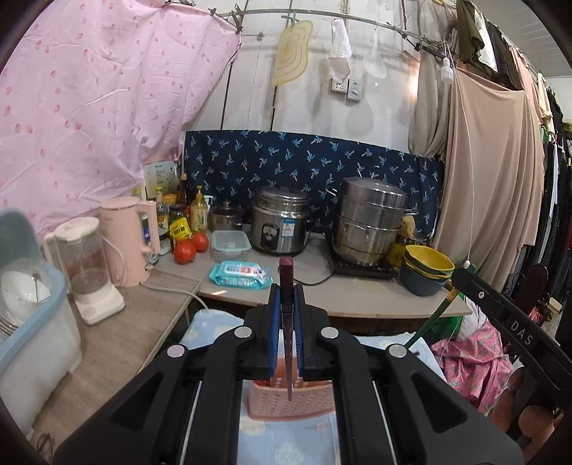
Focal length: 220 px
Operator: So in this shot, is the steel rice cooker right or left of the steel steamer pot at (370,210)?
A) left
B) right
Robot: A) left
Operator: Which way in the image, up or down, should the robot move the steel steamer pot at (370,210) to put it at the pink perforated plastic utensil basket at (312,399)?
A) up
B) down
Robot: B) down
Operator: Is the pink perforated plastic utensil basket at (312,399) a place that the steel steamer pot at (370,210) reaches by moving closer to the camera or farther from the camera?
A) closer
B) farther
Robot: A) closer
Operator: i need to know: does the blue wet-wipe packet go farther from the camera or closer to the camera when it's moved to the pink kettle?
A) farther
B) closer
Robot: B) closer
Operator: Judging by the photo, is the pink kettle more to the left or more to the right than the steel rice cooker?
A) left
B) right
Robot: A) left
Operator: Measured against the pink kettle, does the pink perforated plastic utensil basket at (312,399) sit left or right in the frame?
A) left
B) right
Robot: B) right
